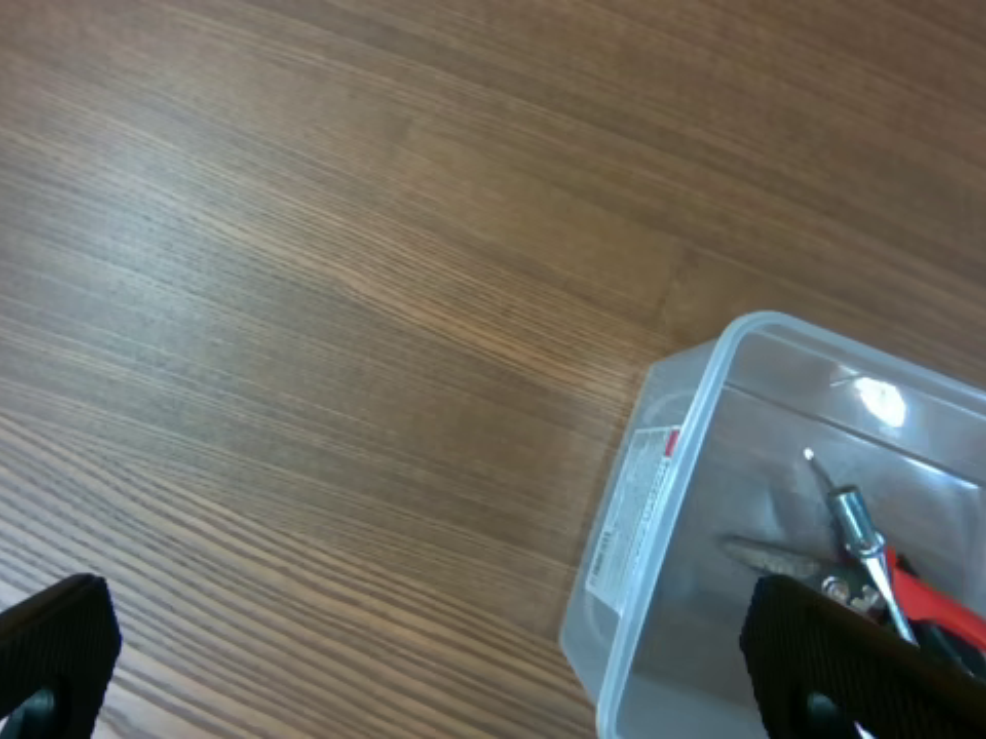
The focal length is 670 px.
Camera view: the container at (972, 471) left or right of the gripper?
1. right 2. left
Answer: 1. right
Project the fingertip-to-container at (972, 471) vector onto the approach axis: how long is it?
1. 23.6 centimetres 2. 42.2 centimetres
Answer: 1. 23.6 centimetres
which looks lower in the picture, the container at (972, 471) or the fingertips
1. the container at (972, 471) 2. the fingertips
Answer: 2. the fingertips
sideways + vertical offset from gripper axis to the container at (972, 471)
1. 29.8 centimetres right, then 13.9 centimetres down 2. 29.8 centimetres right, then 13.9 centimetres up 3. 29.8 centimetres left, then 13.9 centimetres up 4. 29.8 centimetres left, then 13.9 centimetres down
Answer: 1. 29.8 centimetres right, then 13.9 centimetres down
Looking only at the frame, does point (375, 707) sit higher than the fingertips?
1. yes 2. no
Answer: 2. no
